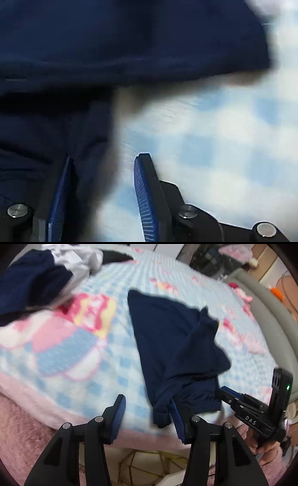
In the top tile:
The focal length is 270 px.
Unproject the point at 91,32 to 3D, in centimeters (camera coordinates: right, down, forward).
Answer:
(-2.9, -4.7, 13.2)

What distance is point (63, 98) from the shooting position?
0.129 metres

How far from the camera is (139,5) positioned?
0.143m

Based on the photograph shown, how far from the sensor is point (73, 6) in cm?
14.1

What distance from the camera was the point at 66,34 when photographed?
13.3 cm

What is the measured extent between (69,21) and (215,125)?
97 mm

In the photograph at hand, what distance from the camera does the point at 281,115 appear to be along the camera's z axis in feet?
0.388

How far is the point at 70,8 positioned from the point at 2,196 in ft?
0.367

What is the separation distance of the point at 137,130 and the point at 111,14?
0.065 m

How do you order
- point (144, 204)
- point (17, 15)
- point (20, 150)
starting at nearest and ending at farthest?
point (144, 204), point (20, 150), point (17, 15)

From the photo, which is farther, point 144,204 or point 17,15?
point 17,15

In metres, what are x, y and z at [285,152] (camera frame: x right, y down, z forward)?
(0.064, 0.016, 0.111)

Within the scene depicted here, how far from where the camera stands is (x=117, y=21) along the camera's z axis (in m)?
0.135

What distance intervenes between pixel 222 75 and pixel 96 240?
10.0cm

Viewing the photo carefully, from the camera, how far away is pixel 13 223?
69 millimetres

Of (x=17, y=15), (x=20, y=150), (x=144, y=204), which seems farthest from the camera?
(x=17, y=15)

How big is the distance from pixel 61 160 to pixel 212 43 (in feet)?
0.313

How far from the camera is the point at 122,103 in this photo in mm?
131

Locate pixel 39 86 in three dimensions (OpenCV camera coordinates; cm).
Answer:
(-5.3, -1.7, 12.2)

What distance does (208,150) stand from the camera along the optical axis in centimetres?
11.8

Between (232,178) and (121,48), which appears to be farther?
(121,48)

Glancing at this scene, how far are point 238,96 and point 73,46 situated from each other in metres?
0.088
